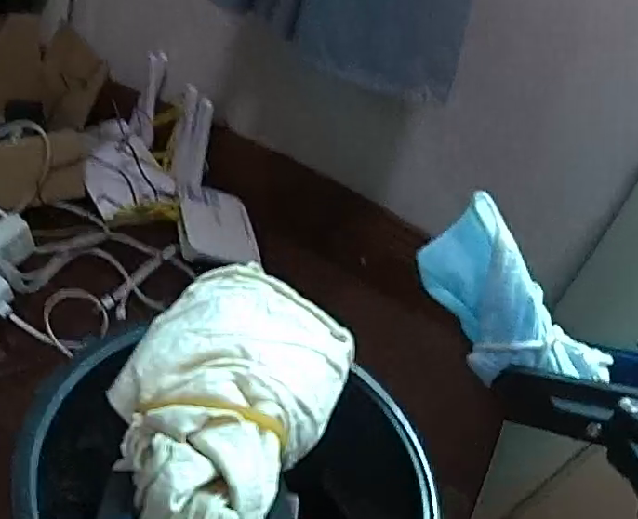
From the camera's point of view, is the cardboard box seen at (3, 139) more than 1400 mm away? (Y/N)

N

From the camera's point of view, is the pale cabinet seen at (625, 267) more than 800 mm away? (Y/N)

N

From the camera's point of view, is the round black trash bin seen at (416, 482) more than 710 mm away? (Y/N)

N

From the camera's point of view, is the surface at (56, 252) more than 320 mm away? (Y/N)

Y

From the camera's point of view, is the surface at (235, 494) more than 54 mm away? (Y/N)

Y

